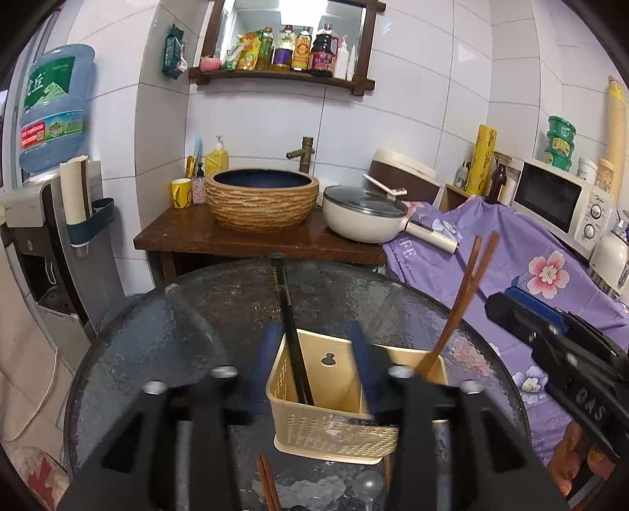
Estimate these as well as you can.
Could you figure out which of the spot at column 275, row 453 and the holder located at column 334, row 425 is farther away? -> the spot at column 275, row 453
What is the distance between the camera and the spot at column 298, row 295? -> 49.7 cm
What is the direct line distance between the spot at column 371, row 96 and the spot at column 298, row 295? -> 92.4 cm
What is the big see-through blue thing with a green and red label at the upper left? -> It is a large water bottle sitting on top of a dispenser.
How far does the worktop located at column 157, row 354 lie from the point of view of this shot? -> 30.6 cm
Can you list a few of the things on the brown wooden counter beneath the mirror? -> A woven-look basin, a white lidded pan, a yellow cup and bottles
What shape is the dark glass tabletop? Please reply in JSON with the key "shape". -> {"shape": "round"}
